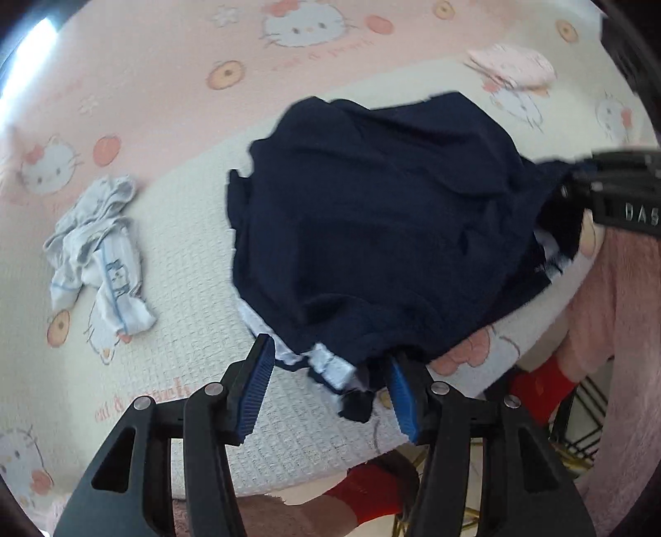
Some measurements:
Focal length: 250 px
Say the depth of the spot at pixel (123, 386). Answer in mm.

160 mm

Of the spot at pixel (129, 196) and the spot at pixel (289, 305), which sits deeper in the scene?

the spot at pixel (129, 196)

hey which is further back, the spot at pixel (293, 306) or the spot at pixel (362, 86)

the spot at pixel (362, 86)

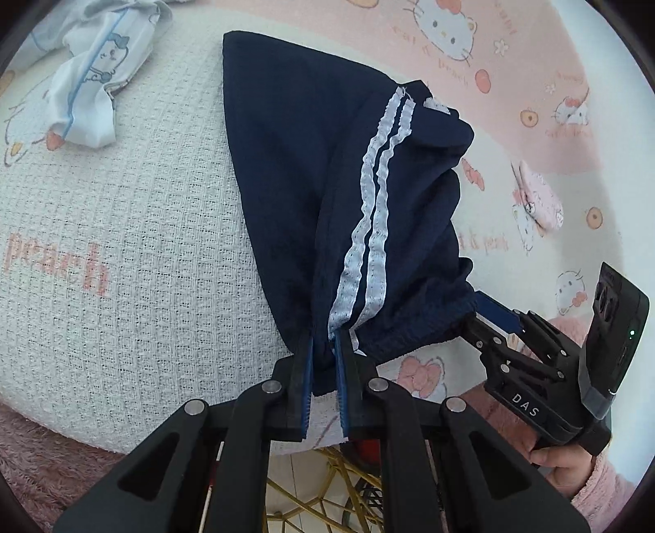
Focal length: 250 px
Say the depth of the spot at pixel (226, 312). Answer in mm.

111 mm

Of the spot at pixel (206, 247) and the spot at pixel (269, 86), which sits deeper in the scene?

the spot at pixel (269, 86)

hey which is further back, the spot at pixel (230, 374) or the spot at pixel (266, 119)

the spot at pixel (266, 119)

